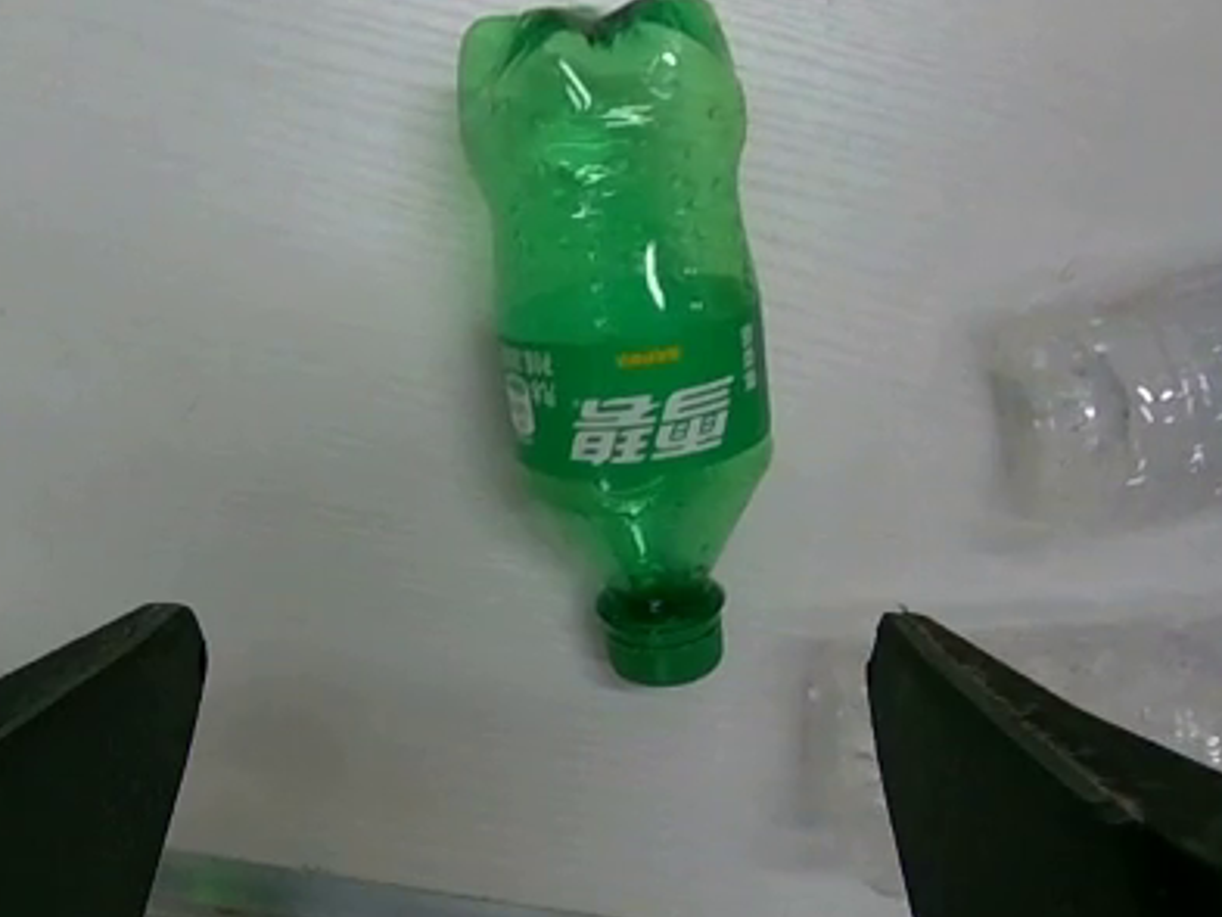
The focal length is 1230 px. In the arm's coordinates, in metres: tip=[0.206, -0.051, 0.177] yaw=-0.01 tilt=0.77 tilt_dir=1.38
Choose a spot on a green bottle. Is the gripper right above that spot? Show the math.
Green bottle: at (623, 380)
Spot straight below the gripper: (443, 484)
Error right in the image ≈ 0.035 m
Error up in the image ≈ 0.027 m
Image right, in the arm's axes = (cos(yaw), sin(yaw)) = (cos(-0.01), sin(-0.01)) = (1.000, -0.010)
Image up, in the arm's axes = (-sin(yaw), cos(yaw)) = (0.010, 1.000)
Move = error right × image right + error up × image up = 0.035 × (1.000, -0.010) + 0.027 × (0.010, 1.000) = (0.035, 0.027) m
Goal = tip + move = (0.206, -0.051) + (0.035, 0.027) = (0.241, -0.024) m
Length of the move = √(0.035² + 0.027²) = 0.044 m
Lined up (within 0.02 m)? 0.044 ≥ 0.02, so no
